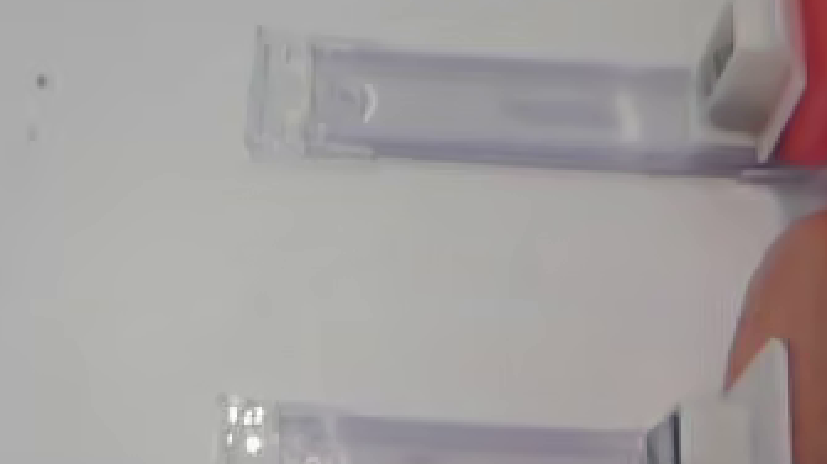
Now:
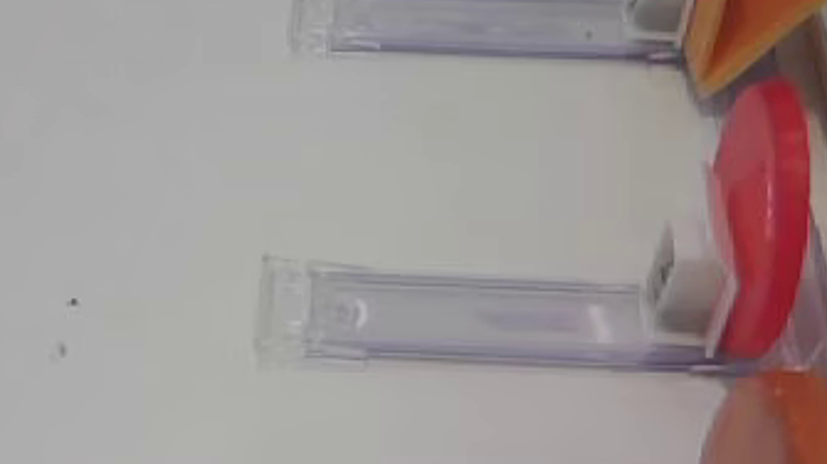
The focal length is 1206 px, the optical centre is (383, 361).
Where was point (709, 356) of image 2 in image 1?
[762, 161]
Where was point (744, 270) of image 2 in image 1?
[814, 63]
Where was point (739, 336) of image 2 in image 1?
[801, 142]
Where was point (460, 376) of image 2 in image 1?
[478, 179]
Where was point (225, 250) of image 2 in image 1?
[214, 23]
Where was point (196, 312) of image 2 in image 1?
[181, 98]
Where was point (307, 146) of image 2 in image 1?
out of view
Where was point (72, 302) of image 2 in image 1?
[41, 84]
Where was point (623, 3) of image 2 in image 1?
out of view
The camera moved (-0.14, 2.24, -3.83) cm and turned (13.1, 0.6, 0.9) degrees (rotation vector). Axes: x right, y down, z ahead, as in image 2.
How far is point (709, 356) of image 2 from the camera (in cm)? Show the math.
Same point in image 1: (762, 161)
Lens distortion: small
Without the rotation = (762, 161) rotated by (-13.1, -0.6, -0.9) degrees = (743, 433)
Shift in y = 433 − 356 = 77 px
Pixels from centre = 433 − 361 = 72 px
Depth = (focal length × move down − pixels from centre × move ahead) / shift = (1206 × 2.24 − 72 × (-3.83)) / 77 = (2701.44 − (-275.76)) / 77 = 2977.2 / 77 = 38.7 cm
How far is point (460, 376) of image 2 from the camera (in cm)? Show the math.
Same point in image 1: (478, 179)
Lens distortion: small
Without the rotation = (478, 179) rotated by (-13.1, -0.6, -0.9) degrees = (464, 455)
Shift in y = 455 − 376 = 79 px
Pixels from centre = 455 − 361 = 94 px
Depth = (focal length × move down − pixels from centre × move ahead) / shift = (1206 × 2.24 − 94 × (-3.83)) / 79 = (2701.44 − (-360.02)) / 79 = 3061.46 / 79 = 38.8 cm
